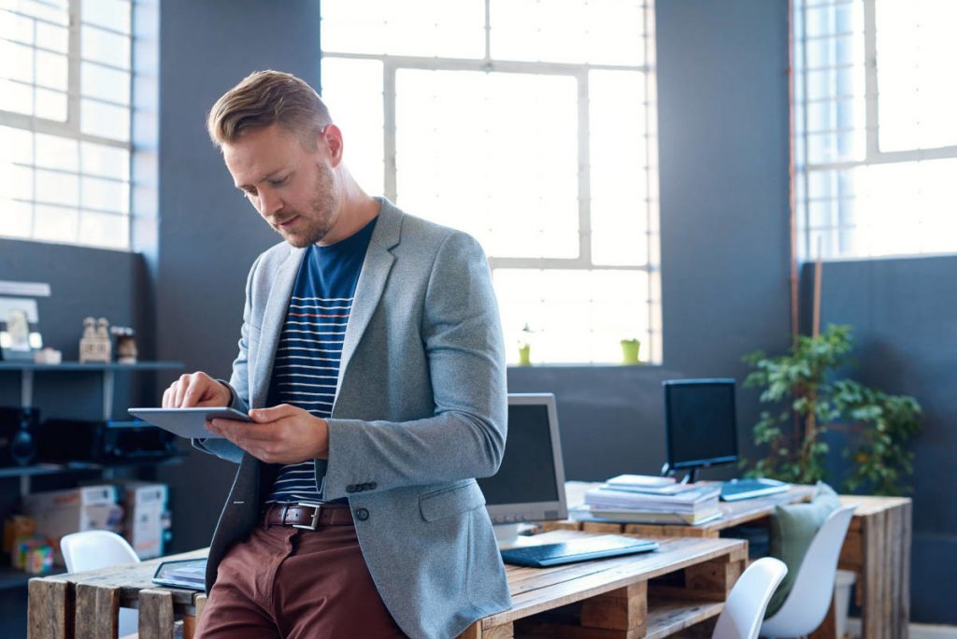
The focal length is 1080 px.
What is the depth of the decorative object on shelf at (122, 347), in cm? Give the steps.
Opposite edges: (122, 326), (127, 363)
Real span ≈ 17.1 cm
Apparent span = √((127 − 122)² + (363 − 326)²) = 37 px
Depth = focal length × real span / apparent span = 1080 × 17.1 / 37 = 499.1 cm
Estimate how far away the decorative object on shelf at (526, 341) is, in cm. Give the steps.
Opposite edges: (526, 323), (524, 366)
Real span ≈ 23.5 cm
Apparent span = √((526 − 524)² + (366 − 323)²) = 43 px
Depth = focal length × real span / apparent span = 1080 × 23.5 / 43 = 590.2 cm
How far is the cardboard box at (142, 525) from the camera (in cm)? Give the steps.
Opposite edges: (144, 482), (146, 559)
Real span ≈ 34.2 cm
Apparent span = √((146 − 144)² + (559 − 482)²) = 77 px
Depth = focal length × real span / apparent span = 1080 × 34.2 / 77 = 479.7 cm
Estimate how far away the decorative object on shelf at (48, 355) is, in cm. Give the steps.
Opposite edges: (34, 356), (62, 356)
Real span ≈ 11.9 cm
Apparent span = 62 − 34 = 28 px
Depth = focal length × real span / apparent span = 1080 × 11.9 / 28 = 459.0 cm
